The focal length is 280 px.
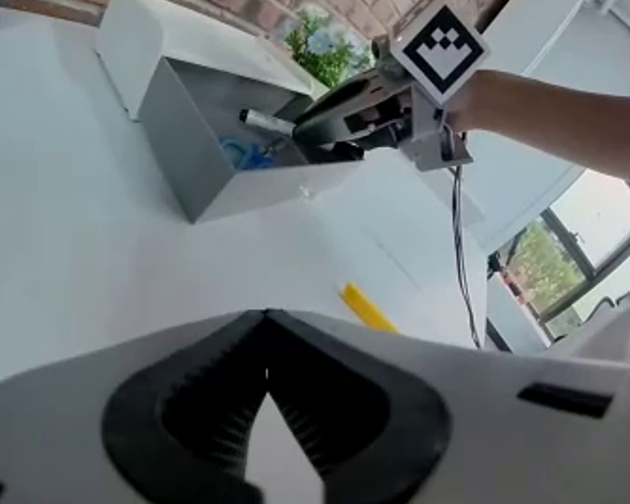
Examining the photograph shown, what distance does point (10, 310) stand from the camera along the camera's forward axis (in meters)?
0.086

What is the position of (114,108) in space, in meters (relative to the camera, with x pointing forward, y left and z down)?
(0.182, 0.171, -0.115)

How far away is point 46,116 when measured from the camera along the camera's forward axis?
131 mm

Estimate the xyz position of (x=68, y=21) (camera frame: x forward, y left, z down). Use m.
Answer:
(0.184, 0.294, -0.261)

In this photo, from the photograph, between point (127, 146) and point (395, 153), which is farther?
point (395, 153)

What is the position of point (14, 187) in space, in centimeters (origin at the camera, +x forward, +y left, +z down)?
(10.2, 16.4, -2.3)

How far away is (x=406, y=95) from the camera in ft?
0.735

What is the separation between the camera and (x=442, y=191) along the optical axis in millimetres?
1353

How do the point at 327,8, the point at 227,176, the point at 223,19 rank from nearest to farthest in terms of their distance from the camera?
1. the point at 227,176
2. the point at 223,19
3. the point at 327,8

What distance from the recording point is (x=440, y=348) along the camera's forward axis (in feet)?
0.276

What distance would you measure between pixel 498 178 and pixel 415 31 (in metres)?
2.440

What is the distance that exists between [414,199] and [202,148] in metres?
0.545

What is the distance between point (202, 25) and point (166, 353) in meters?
0.323

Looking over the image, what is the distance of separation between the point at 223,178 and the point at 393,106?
0.178 m

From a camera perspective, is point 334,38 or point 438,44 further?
point 334,38

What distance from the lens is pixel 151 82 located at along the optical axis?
0.167 meters

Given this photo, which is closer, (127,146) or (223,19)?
(127,146)

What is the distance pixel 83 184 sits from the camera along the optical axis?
5.42 inches

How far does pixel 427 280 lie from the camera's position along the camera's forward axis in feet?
1.323

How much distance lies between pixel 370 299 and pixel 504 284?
2.753 metres

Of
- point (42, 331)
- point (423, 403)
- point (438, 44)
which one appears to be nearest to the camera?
point (423, 403)

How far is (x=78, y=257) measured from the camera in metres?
0.120

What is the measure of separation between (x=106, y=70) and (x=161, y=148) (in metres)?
0.134
